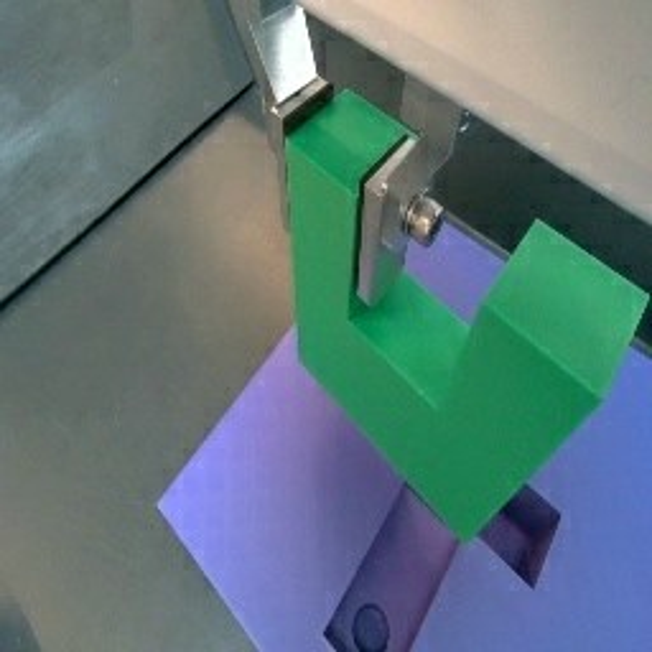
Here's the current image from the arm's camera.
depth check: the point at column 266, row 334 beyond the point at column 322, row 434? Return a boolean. true
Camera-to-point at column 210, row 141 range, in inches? 16.5
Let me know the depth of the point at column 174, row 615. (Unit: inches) 9.4
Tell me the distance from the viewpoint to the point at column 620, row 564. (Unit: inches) 7.5
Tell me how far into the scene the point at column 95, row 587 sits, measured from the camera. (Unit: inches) 9.7
